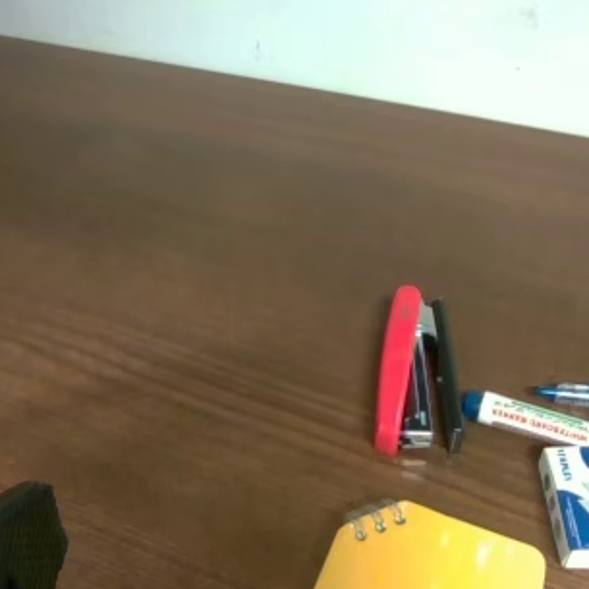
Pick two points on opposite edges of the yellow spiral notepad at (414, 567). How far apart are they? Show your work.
Physical span ≈ 8.4 cm
Opposite edges: (323, 567), (543, 567)
Apparent span = 543 − 323 = 220 px
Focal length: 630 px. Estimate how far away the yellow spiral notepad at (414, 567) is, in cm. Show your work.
Distance = focal length × physical span / apparent span = 630 × 8.4 / 220 = 24.1 cm
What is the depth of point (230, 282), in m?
0.389
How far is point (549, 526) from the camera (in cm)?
26.7
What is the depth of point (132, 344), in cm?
34.2
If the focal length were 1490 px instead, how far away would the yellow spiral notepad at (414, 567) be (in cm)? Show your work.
Distance = focal length × physical span / apparent span = 1490 × 8.4 / 220 = 56.9 cm
